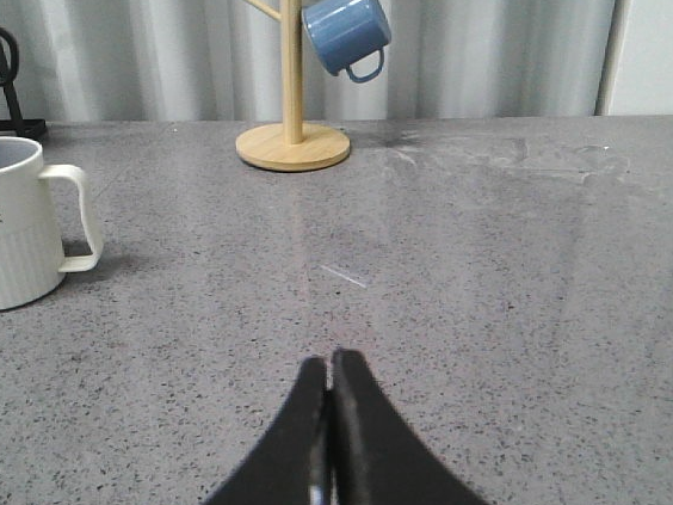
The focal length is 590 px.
From where the picture was taken, pixel 294,54 is about 0.60m away.
Comparing pixel 432,325 with pixel 308,81, the nearer to the camera is pixel 432,325.
When pixel 561,328 and pixel 605,394 are compared by distance to the camera, the closer is pixel 605,394.
The distance separating pixel 308,81 and pixel 294,54 is roughly 0.18m.
Taking depth into account, pixel 140,235 and pixel 605,394 are 0.36m apart.
From pixel 62,265 to pixel 561,328 it is 0.34m.
From the lens, pixel 62,265 is about 0.42m away.
